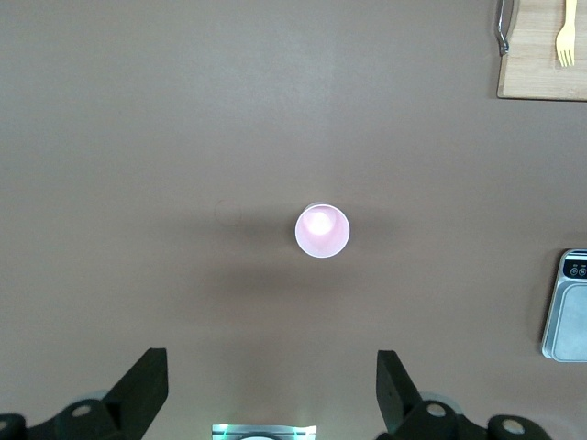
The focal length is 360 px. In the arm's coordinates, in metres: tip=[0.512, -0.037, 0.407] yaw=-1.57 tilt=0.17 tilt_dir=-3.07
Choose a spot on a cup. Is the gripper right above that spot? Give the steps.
Cup: pixel (322, 229)
Going straight down, the gripper lands at: (286, 196)
Gap right in the image ≈ 0.055 m
Gap up in the image ≈ -0.051 m
Image right, in the arm's axes = (cos(yaw), sin(yaw)) = (cos(-1.57), sin(-1.57)) = (0.001, -1.000)
Image up, in the arm's axes = (-sin(yaw), cos(yaw)) = (1.000, 0.001)
Move = gap right × image right + gap up × image up = 0.055 × (0.001, -1.000) + (-0.051) × (1.000, 0.001) = (-0.051, -0.055) m
Goal = tip + move = (0.512, -0.037) + (-0.051, -0.055) = (0.461, -0.092) m
Distance to move = √((-0.051)² + (-0.055)²) = 0.075 m
Lined up (within 0.02 m)? 0.075 ≥ 0.02, so no
